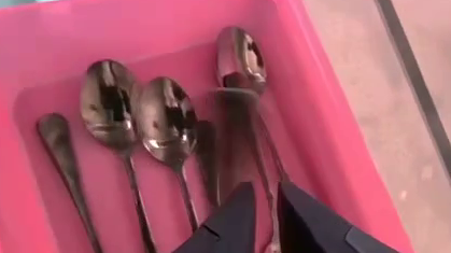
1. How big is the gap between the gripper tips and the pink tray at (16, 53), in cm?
15.9
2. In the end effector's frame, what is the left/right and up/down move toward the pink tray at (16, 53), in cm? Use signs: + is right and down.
(-12.7, -3.7)
